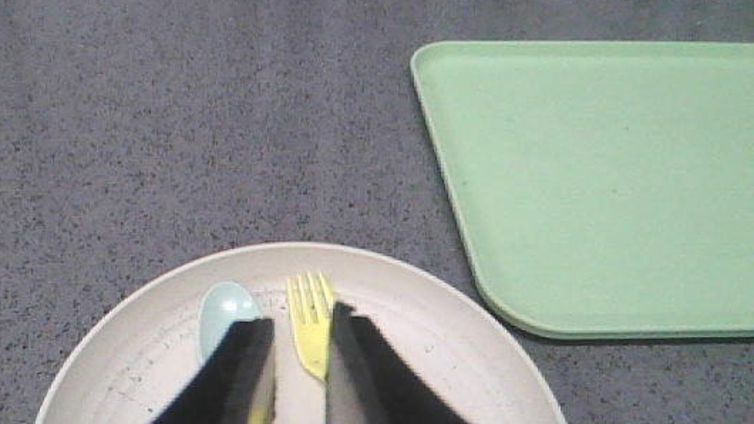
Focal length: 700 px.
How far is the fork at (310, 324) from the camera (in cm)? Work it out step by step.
Real size: about 4.9 cm
Edge pixels: (310, 272), (310, 373)
Size in the image = 373 - 272 = 101 px
Distance from the camera = focal length * real size / size in the image = 700 * 4.9 / 101 = 34.0 cm
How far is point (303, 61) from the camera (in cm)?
51.1
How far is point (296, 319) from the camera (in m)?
0.32
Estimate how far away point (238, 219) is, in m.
0.38
